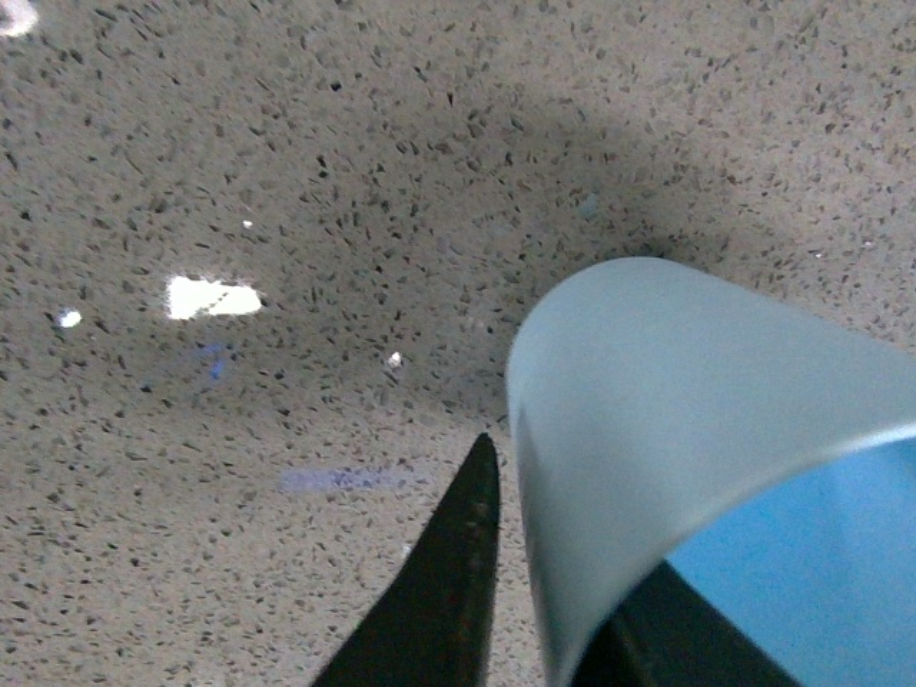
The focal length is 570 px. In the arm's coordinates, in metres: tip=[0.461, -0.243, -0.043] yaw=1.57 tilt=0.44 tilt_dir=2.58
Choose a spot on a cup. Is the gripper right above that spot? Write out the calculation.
Cup: pixel (671, 442)
Spot straight below the gripper: (444, 406)
Gap right in the image ≈ 0.009 m
Gap up in the image ≈ 0.016 m (as if seen from straight overhead; perspective puts the point's pixel below the landing spot)
Image right, in the arm's axes = (cos(yaw), sin(yaw)) = (cos(1.57), sin(1.57)) = (0.001, 1.000)
Image up, in the arm's axes = (-sin(yaw), cos(yaw)) = (-1.000, 0.001)
Move = gap right × image right + gap up × image up = 0.009 × (0.001, 1.000) + 0.016 × (-1.000, 0.001) = (-0.016, 0.009) m
New position = tip + move = (0.461, -0.243) + (-0.016, 0.009) = (0.445, -0.234) m
Length of the move = √((-0.016)² + 0.009²) = 0.018 m
Lined up (within 0.02 m)? 0.018 < 0.02, so yes
